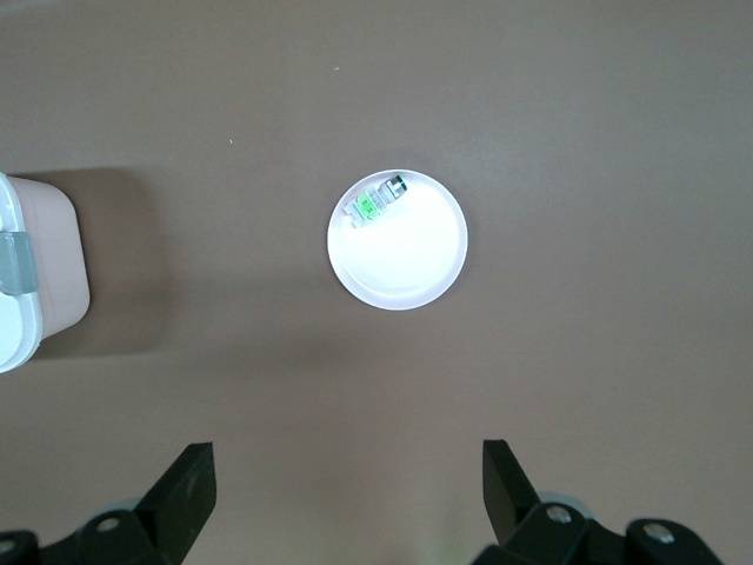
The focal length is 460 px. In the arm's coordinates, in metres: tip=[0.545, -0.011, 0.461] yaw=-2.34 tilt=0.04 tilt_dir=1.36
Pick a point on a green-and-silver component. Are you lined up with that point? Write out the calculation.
Green-and-silver component: at (377, 200)
Spot straight below the gripper: (380, 280)
Gap right in the image ≈ -0.002 m
Gap up in the image ≈ 0.107 m
Image right, in the arm's axes = (cos(yaw), sin(yaw)) = (cos(-2.34), sin(-2.34)) = (-0.696, -0.718)
Image up, in the arm's axes = (-sin(yaw), cos(yaw)) = (0.718, -0.696)
Move = gap right × image right + gap up × image up = -0.002 × (-0.696, -0.718) + 0.107 × (0.718, -0.696) = (0.078, -0.073) m
New position = tip + move = (0.545, -0.011) + (0.078, -0.073) = (0.623, -0.084) m
Length of the move = √(0.078² + (-0.073)²) = 0.107 m
Lined up (within 0.02 m)? 0.107 ≥ 0.02, so no
